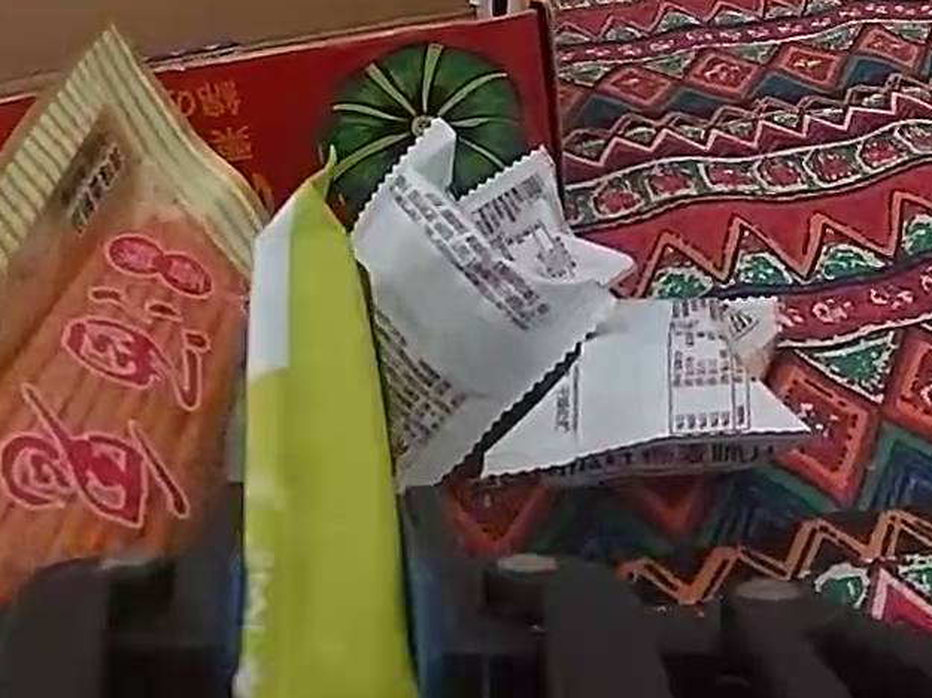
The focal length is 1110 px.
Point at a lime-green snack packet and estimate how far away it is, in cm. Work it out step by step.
Pixel: (316, 488)
Edges: (244, 498), (394, 485)
Size in pixels = √((394 - 244)² + (498 - 485)²) = 151 px
Physical size ≈ 1.6 cm
Distance from the camera = focal length × physical size / size in pixels = 1110 × 1.6 / 151 = 11.8 cm
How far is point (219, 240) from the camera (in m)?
0.262
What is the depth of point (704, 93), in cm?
39.2
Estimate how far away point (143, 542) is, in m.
0.178
